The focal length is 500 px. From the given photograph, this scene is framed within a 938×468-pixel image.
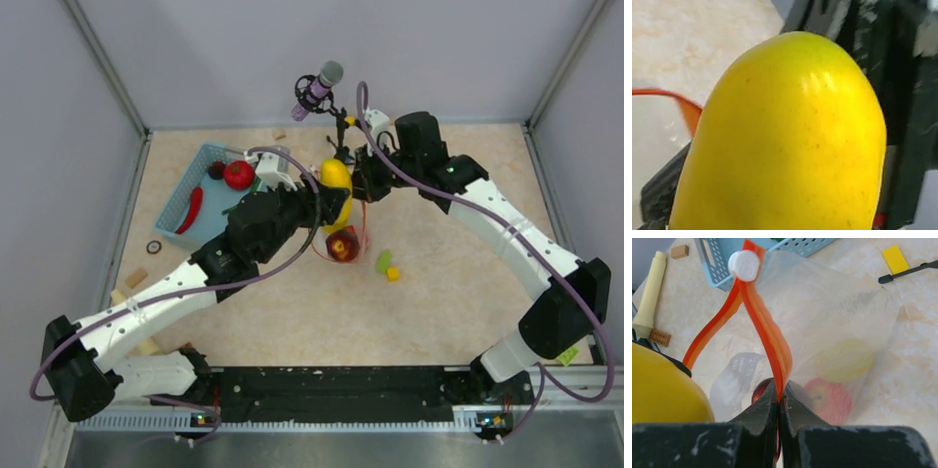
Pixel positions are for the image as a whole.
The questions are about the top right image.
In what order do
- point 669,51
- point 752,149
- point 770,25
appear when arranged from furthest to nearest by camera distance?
point 770,25, point 669,51, point 752,149

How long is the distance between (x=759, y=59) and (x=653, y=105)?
0.48 m

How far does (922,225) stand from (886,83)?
0.67 metres

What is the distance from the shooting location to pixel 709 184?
4.40 inches

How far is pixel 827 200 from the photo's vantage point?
0.11 meters

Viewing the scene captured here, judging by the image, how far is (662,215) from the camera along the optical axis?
0.643 ft

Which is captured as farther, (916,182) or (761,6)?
(761,6)

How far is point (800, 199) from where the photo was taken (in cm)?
10.6

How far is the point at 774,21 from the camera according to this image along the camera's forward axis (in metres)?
0.83

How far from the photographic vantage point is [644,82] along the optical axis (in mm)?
579

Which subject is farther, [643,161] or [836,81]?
[643,161]

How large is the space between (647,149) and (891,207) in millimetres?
397

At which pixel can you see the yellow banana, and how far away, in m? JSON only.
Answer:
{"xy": [775, 220], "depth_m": 0.106}

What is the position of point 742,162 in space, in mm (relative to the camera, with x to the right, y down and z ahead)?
(-9, 10, 108)

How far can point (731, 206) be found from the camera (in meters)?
0.11

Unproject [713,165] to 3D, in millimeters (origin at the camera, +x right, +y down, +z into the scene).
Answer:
(-16, 12, 112)

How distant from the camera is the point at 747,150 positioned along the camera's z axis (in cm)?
10.7

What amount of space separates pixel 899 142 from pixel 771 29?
0.66 meters
